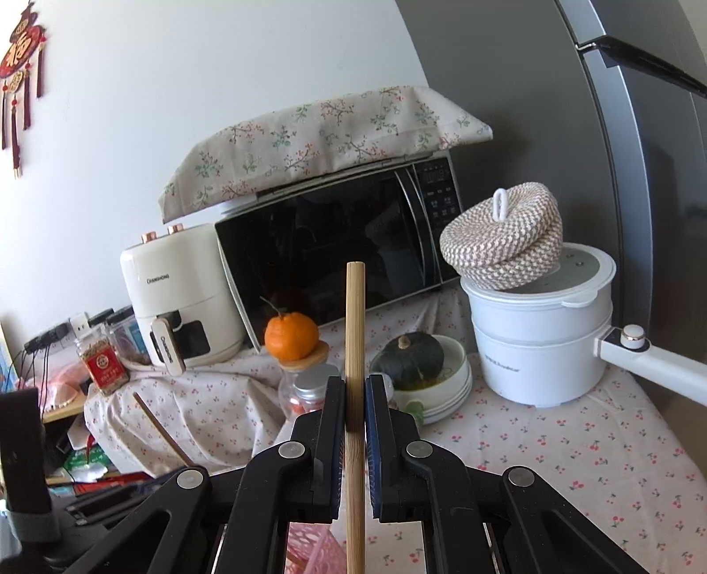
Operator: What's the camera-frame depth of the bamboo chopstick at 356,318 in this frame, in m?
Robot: About 0.129 m
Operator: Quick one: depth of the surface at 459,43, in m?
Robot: About 0.585 m
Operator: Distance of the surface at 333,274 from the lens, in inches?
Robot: About 23.4 in
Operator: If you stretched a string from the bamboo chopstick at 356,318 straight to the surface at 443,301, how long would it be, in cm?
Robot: About 59.7 cm
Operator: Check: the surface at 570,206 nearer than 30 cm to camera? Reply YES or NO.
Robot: NO
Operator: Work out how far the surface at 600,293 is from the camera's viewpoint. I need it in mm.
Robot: About 316 mm
